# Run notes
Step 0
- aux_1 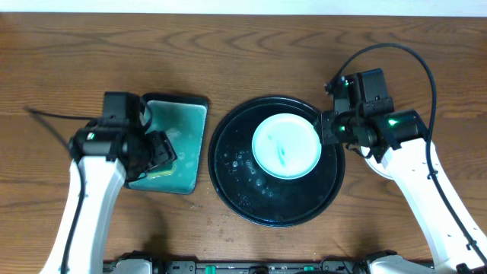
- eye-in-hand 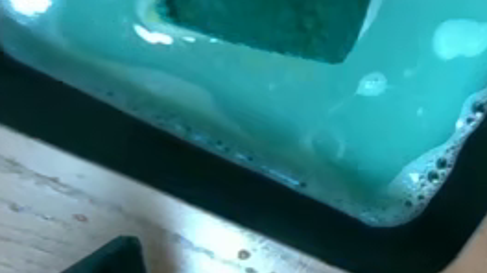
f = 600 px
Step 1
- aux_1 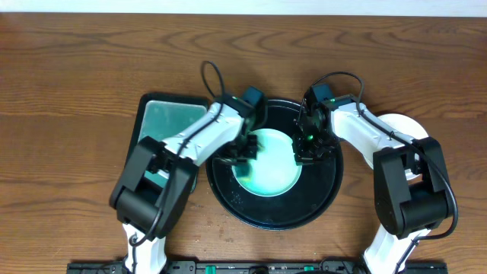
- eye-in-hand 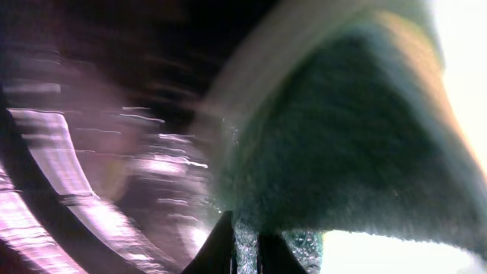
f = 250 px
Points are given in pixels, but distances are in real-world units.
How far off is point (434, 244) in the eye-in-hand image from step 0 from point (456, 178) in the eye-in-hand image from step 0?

approximately 27 millimetres

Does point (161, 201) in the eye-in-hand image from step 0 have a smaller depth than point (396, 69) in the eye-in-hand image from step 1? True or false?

false

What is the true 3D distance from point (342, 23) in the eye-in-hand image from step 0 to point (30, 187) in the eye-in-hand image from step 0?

approximately 136 millimetres

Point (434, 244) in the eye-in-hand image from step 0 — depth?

approximately 227 millimetres

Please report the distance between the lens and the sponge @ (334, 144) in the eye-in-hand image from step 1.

approximately 104 millimetres

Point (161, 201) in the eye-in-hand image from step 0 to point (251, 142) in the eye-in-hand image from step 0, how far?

approximately 45 millimetres

